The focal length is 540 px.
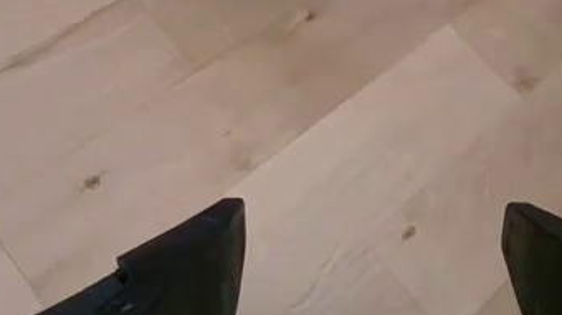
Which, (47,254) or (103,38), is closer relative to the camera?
(47,254)

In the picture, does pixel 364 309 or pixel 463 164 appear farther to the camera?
pixel 463 164

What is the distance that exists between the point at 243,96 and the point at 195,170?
3.7 centimetres

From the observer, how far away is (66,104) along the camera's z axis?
21.5 cm

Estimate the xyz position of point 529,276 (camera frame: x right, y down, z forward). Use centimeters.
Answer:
(4.4, 2.1, 9.2)

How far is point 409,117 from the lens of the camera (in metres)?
0.223

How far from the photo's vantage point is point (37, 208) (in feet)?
0.657

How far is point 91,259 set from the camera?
19.5 cm

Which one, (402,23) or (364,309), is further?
(402,23)

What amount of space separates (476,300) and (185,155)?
0.407 ft

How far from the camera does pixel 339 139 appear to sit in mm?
218

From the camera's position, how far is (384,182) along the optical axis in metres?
0.213

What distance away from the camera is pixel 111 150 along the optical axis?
21.0cm

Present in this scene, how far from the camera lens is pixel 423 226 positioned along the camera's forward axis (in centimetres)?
20.7

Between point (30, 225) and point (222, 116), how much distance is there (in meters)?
0.079

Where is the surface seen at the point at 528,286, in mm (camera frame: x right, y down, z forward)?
(44, 23, 93)

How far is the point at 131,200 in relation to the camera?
20.4 centimetres

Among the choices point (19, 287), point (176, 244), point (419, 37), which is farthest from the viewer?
point (419, 37)

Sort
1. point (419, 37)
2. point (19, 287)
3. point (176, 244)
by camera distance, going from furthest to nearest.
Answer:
point (419, 37)
point (19, 287)
point (176, 244)

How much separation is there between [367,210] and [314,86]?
0.187 feet

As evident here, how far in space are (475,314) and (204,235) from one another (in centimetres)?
14.4

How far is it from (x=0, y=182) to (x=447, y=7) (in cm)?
20.1

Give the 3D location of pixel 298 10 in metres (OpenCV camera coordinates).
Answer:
(0.008, -0.066, 0.239)
